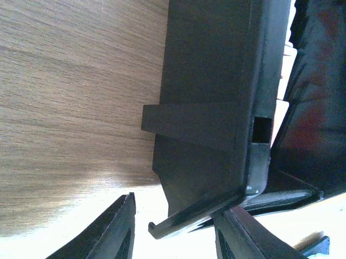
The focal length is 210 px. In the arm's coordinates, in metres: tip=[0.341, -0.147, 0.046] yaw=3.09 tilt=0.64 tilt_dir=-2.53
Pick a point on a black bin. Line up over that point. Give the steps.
Black bin: at (216, 81)
Going straight down, the gripper lands at: (174, 207)
Offset right in the image ≈ 0.003 m
Offset up in the image ≈ 0.053 m
Image right, in the arm's axes = (cos(yaw), sin(yaw)) = (cos(3.09), sin(3.09)) = (-0.999, 0.052)
Image up, in the arm's axes = (-sin(yaw), cos(yaw)) = (-0.052, -0.999)
Move = offset right × image right + offset up × image up = 0.003 × (-0.999, 0.052) + 0.053 × (-0.052, -0.999) = (-0.006, -0.053) m
Goal = tip + move = (0.341, -0.147) + (-0.006, -0.053) = (0.335, -0.200) m
Distance to move = √((-0.006)² + (-0.053)²) = 0.053 m
Lined up to begin with (within 0.02 m)? 0.053 ≥ 0.02, so no
